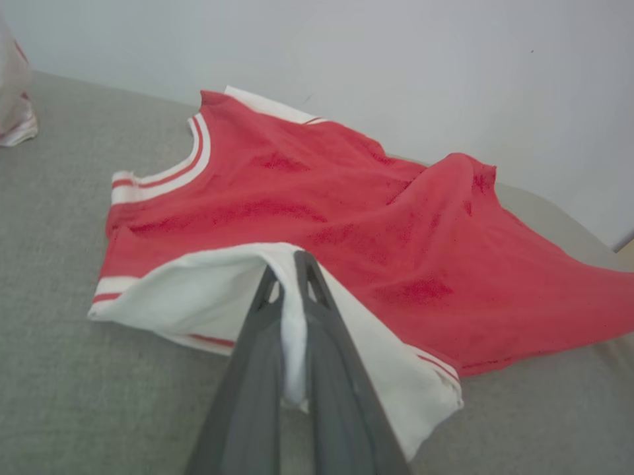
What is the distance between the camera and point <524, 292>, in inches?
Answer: Approx. 10.1 in
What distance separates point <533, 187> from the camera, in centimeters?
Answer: Approx. 88.9 cm
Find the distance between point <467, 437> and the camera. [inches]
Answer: Approx. 6.8 in
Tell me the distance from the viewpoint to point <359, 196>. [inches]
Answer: Approx. 10.5 in
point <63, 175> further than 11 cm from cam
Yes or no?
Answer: Yes
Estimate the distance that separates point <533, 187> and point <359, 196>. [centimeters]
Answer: Approx. 81.8 cm
